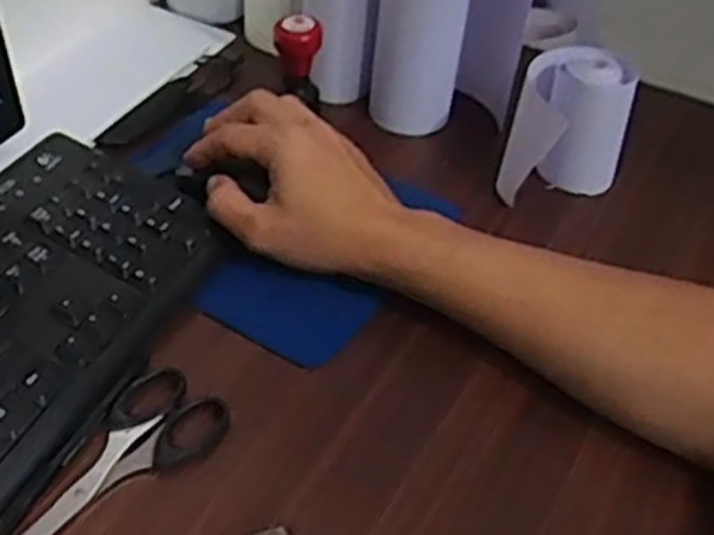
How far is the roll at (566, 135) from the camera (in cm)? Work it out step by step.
Opposite edges: (553, 48), (512, 206)
Actual span ≈ 10.8 cm
Span in pixels = √((553 - 512)² + (206 - 48)²) = 163 px
Focal length ≈ 930 px
Distance from the camera = focal length × actual span / span in pixels = 930 × 10.8 / 163 = 61.6 cm
